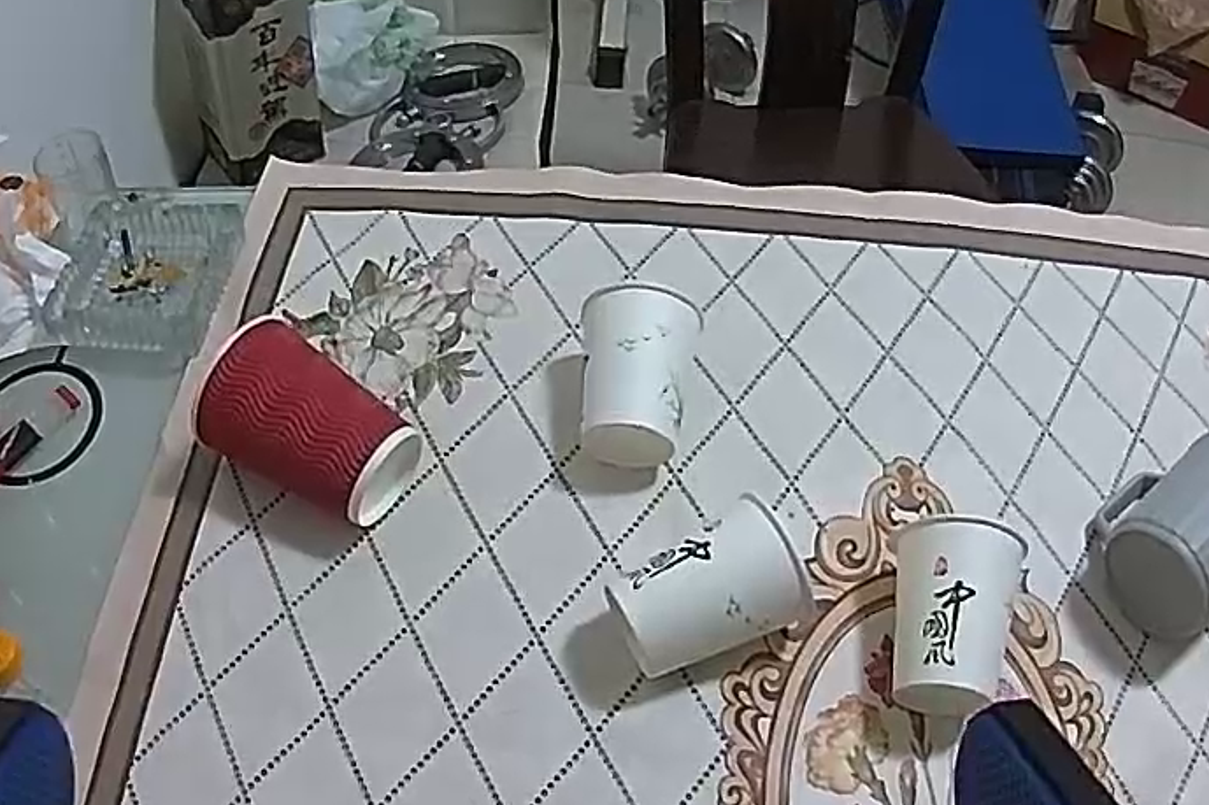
Would the red ribbed cup survive a crop that discards the left half of the image?
no
Which vertical rule-of-thirds line is the red ribbed cup nearer to: right or left?
left
